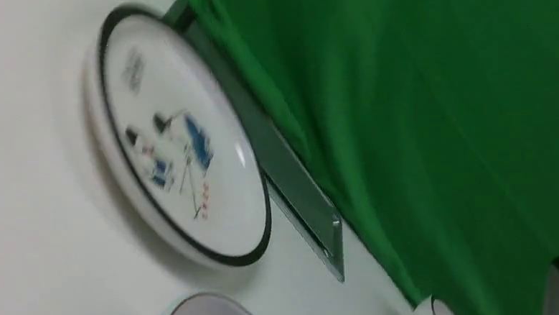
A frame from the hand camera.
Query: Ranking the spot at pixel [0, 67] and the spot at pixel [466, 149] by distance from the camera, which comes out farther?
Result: The spot at pixel [466, 149].
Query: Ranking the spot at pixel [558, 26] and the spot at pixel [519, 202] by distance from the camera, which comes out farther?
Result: The spot at pixel [519, 202].
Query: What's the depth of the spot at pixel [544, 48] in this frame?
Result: 628 mm.
